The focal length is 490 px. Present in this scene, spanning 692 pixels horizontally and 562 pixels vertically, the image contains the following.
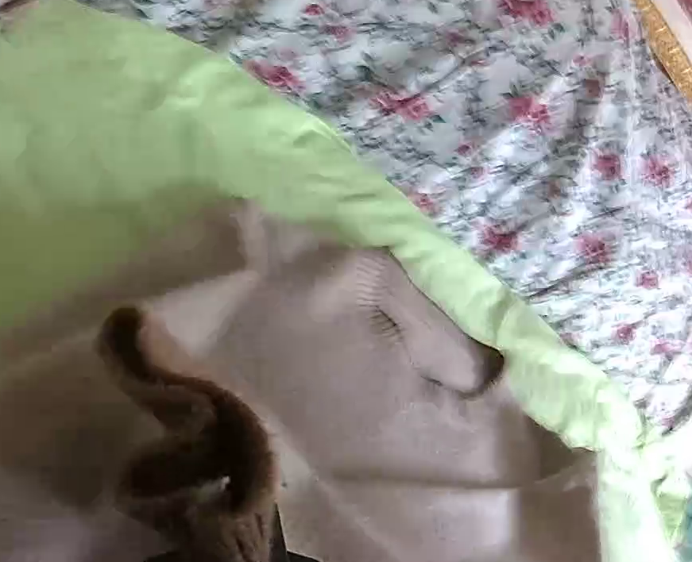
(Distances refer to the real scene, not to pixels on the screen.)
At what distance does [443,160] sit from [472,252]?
113 millimetres

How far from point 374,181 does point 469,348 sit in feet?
0.533

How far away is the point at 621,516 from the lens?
20.62 inches

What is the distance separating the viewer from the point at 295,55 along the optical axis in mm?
364

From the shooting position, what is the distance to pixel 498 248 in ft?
1.638

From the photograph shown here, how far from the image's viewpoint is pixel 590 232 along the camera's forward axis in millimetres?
497

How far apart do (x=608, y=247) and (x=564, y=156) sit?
0.137 m

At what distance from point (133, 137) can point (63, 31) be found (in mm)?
114

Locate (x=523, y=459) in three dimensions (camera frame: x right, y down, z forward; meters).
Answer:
(0.150, 0.135, 0.367)

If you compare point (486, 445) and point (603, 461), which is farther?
point (603, 461)

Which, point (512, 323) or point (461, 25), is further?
point (512, 323)

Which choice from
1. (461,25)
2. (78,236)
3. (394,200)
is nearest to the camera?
(78,236)

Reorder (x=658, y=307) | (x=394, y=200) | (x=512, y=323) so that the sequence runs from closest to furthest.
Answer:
1. (x=394, y=200)
2. (x=512, y=323)
3. (x=658, y=307)

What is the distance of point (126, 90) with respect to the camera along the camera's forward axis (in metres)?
0.290

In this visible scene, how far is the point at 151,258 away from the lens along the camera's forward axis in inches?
9.45

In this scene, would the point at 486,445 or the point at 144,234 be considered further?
the point at 486,445

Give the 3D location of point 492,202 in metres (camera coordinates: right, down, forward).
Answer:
(0.143, -0.079, 0.461)

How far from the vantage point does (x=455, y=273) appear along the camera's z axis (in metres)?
0.459

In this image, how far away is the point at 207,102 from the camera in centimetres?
33.8

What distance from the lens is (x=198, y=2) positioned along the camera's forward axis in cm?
32.7

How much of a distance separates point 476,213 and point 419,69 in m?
0.154

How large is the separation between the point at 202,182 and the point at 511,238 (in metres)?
0.322

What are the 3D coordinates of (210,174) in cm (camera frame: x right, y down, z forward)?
(-8.4, -7.2, 30.8)
